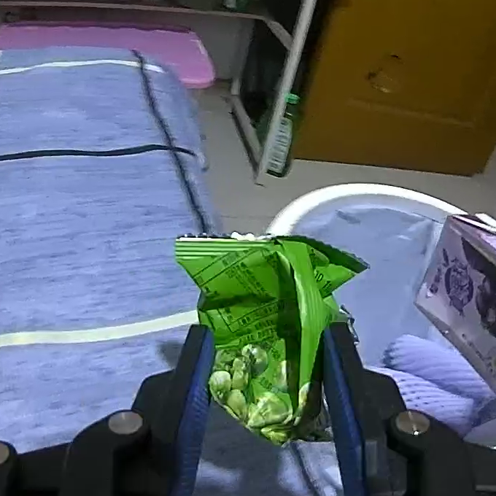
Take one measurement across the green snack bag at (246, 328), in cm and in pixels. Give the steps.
Real span ≈ 5.1 cm
Opposite edges: (222, 406), (276, 237)
Span in pixels = √((276 - 222)² + (406 - 237)²) = 177 px
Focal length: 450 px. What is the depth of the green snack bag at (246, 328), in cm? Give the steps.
Distance from the camera = focal length × real span / span in pixels = 450 × 5.1 / 177 = 13.0 cm
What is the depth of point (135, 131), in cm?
33.9
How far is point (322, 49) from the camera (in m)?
1.127
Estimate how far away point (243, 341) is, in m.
0.124
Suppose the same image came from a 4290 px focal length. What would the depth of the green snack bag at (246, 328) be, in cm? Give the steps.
Distance from the camera = focal length × real span / span in pixels = 4290 × 5.1 / 177 = 123.6 cm
